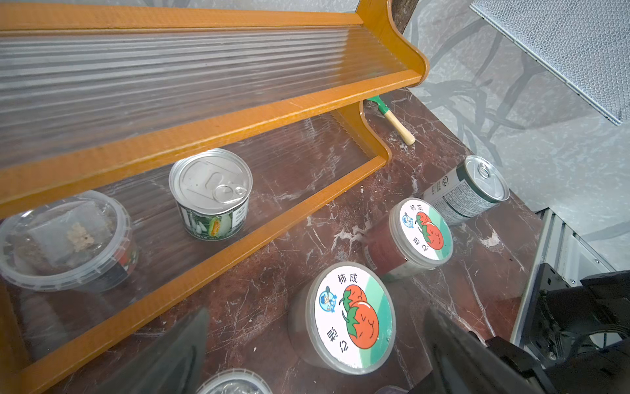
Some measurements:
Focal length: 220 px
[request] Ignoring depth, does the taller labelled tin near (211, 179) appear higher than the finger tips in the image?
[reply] Yes.
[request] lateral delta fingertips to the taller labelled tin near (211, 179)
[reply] Maybe 10.2 cm to the left.
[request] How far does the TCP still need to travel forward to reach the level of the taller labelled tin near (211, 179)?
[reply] 14.1 cm more.
